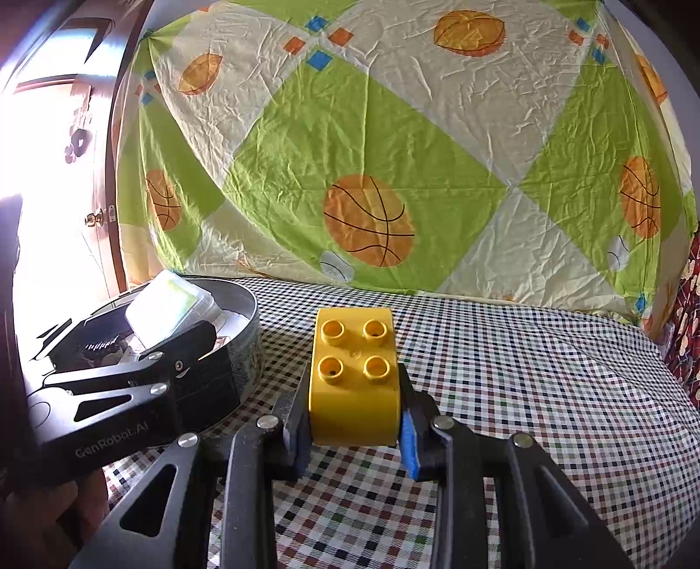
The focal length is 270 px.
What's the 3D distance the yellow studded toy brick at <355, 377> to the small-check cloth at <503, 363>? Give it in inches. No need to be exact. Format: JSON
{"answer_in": 11}
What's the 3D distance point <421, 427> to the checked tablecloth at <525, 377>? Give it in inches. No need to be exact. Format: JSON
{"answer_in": 10}
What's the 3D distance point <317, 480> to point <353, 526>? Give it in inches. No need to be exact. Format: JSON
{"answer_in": 2}
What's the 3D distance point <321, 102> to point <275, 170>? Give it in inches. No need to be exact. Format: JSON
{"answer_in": 6}
